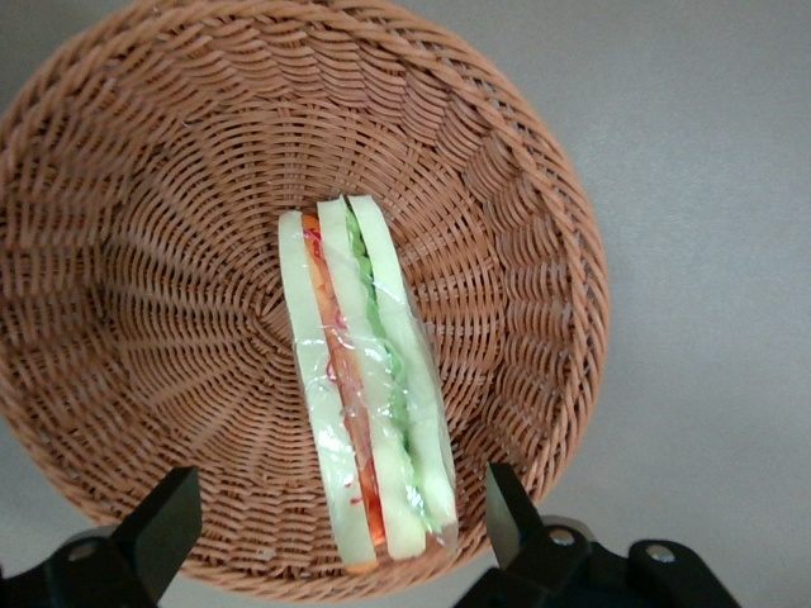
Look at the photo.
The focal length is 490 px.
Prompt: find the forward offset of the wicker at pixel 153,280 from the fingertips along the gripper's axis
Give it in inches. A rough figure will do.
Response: About 4 in

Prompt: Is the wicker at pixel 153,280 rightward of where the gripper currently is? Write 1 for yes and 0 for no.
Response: 0

